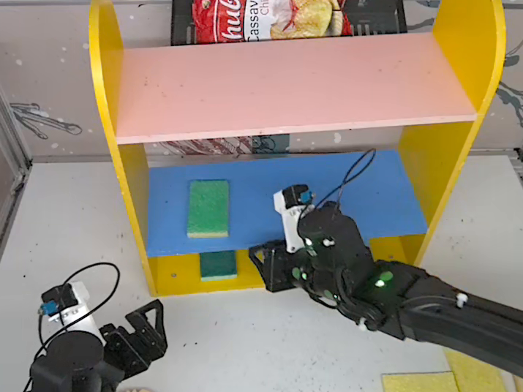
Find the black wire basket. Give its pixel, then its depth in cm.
(373, 10), 95.0 cm
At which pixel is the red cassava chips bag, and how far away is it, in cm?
(233, 4), 88.3 cm
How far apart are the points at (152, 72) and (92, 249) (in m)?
0.448
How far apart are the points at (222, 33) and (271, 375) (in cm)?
58.5
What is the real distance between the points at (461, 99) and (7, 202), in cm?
98.1
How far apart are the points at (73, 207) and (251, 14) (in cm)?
56.4
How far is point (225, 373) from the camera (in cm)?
90.9
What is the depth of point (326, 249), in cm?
63.8
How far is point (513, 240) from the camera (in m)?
1.083
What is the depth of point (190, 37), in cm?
95.2
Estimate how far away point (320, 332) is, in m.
0.960
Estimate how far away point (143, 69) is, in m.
0.784
